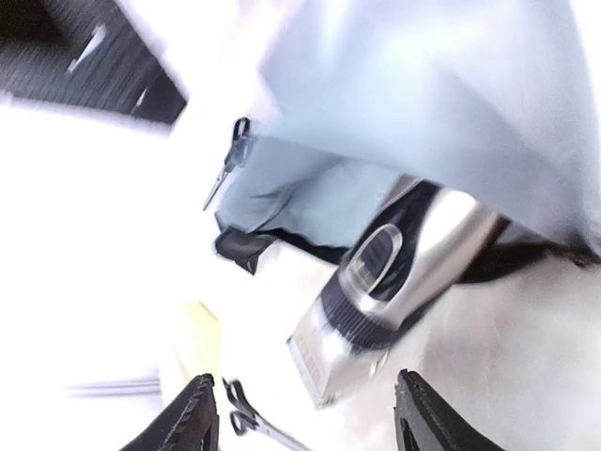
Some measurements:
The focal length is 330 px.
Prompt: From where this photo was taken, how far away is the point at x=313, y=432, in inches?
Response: 7.6 inches

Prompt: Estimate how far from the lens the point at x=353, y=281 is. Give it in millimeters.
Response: 114 millimeters

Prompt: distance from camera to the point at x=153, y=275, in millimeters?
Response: 686 millimeters

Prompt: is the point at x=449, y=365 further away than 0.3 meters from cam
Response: No

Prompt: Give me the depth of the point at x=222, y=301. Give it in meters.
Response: 0.336 meters

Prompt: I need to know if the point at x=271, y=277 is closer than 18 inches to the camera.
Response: Yes

